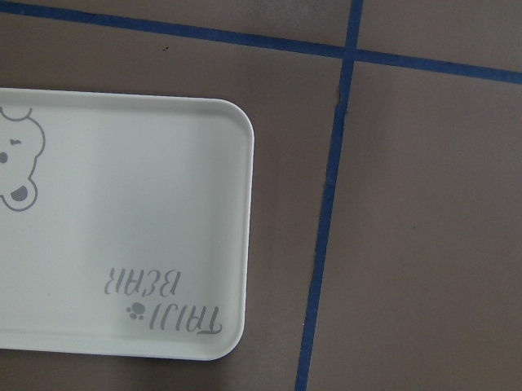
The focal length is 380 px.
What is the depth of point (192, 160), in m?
0.33
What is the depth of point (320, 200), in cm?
33.4
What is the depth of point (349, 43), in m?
0.33
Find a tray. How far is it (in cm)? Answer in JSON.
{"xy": [126, 187], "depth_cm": 33.2}
